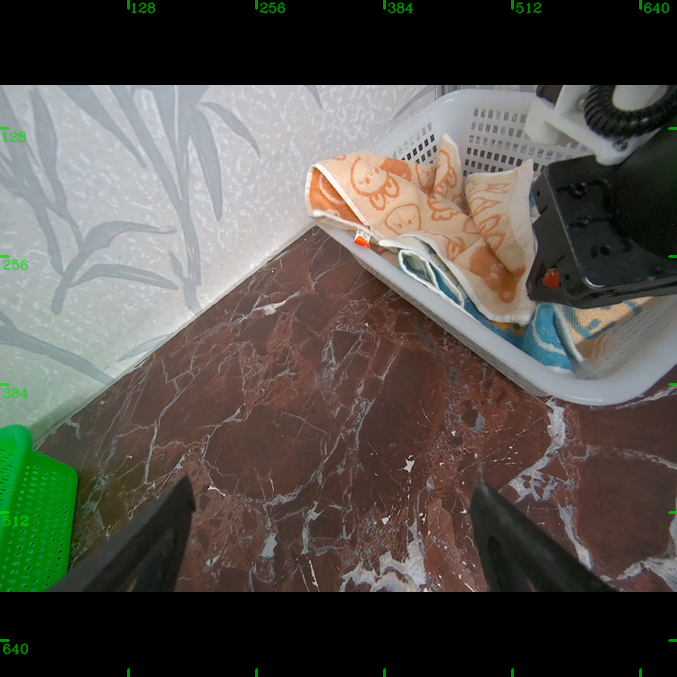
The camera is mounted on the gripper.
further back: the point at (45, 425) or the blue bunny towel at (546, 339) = The point at (45, 425).
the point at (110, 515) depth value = 36 cm.
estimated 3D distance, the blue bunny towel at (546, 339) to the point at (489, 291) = 7 cm.
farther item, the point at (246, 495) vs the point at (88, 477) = The point at (88, 477).
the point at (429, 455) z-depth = 28 cm.
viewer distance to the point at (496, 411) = 28 cm.
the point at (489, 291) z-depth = 27 cm.
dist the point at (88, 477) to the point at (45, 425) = 21 cm.
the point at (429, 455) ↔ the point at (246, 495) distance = 20 cm.
